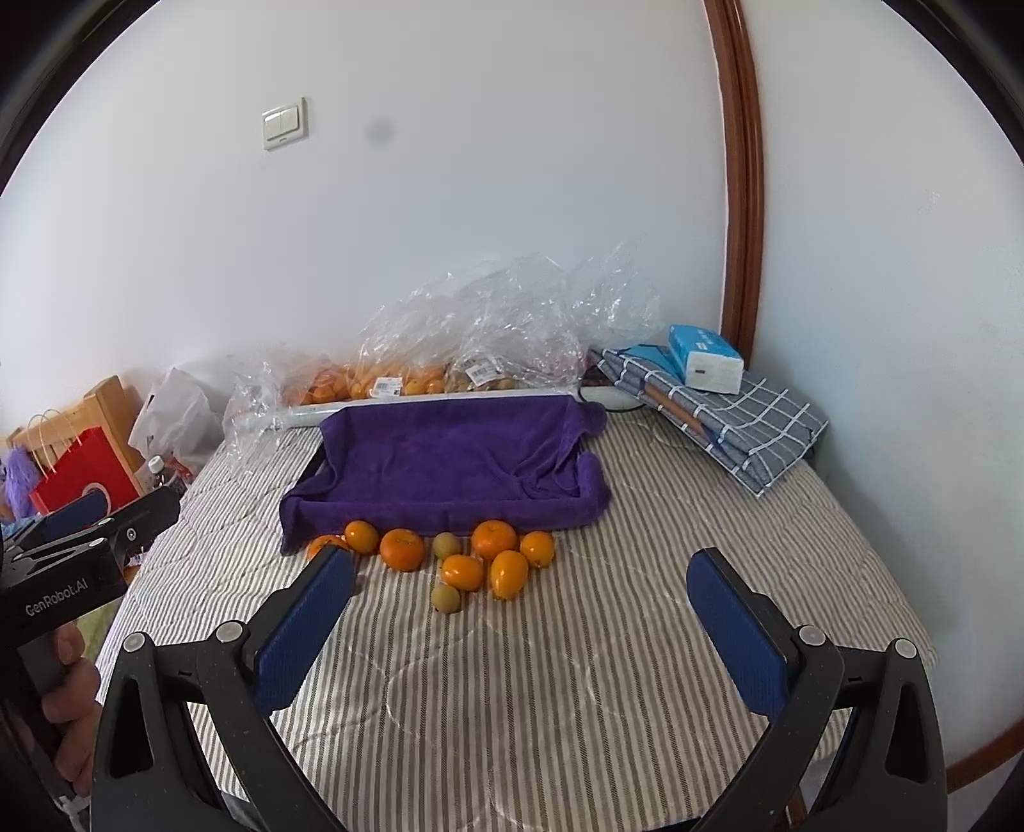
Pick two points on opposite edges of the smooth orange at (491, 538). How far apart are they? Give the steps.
True span ≈ 4.1 cm
Opposite edges: (471, 549), (512, 528)
Span in pixels = √((512 - 471)² + (549 - 528)²) = 46 px
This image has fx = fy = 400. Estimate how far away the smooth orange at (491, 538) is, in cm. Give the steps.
Distance = focal length × true span / span in pixels = 400 × 4.1 / 46 = 35.7 cm
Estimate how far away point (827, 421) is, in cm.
46.3
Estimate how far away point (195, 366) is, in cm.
64.8
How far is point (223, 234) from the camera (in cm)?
51.8
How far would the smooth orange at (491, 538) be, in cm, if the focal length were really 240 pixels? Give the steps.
Distance = focal length × true span / span in pixels = 240 × 4.1 / 46 = 21.4 cm
